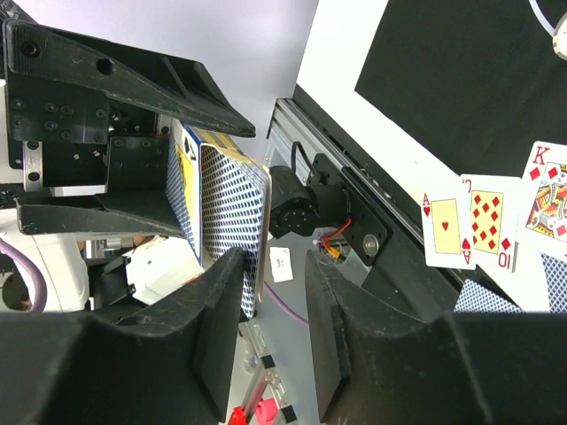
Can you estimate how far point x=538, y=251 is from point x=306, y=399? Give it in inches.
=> My estimate is 21.4 inches.
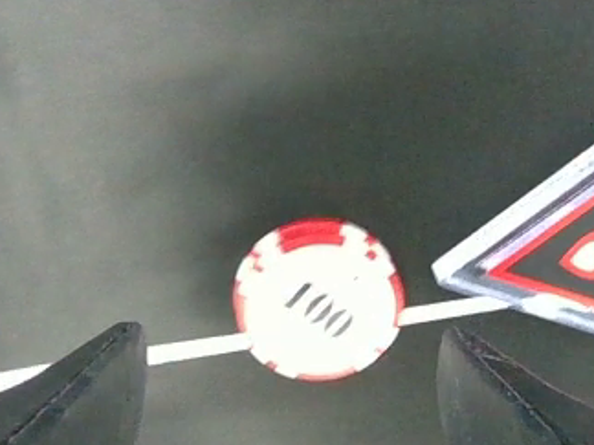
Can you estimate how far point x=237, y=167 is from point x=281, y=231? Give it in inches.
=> My estimate is 0.7 inches.
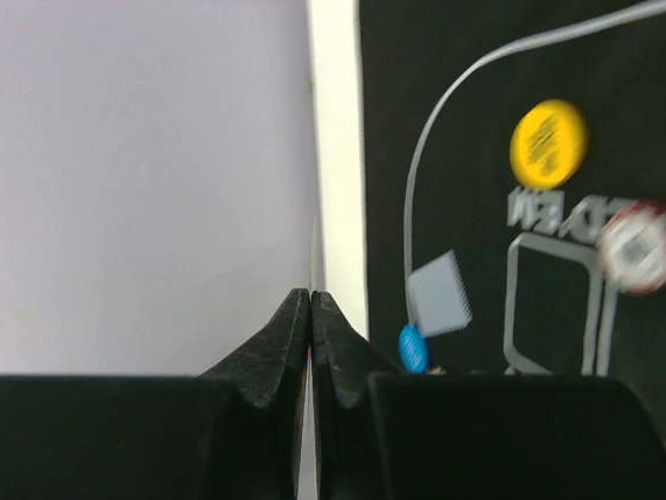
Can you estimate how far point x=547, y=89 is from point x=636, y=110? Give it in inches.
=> My estimate is 2.4 inches.
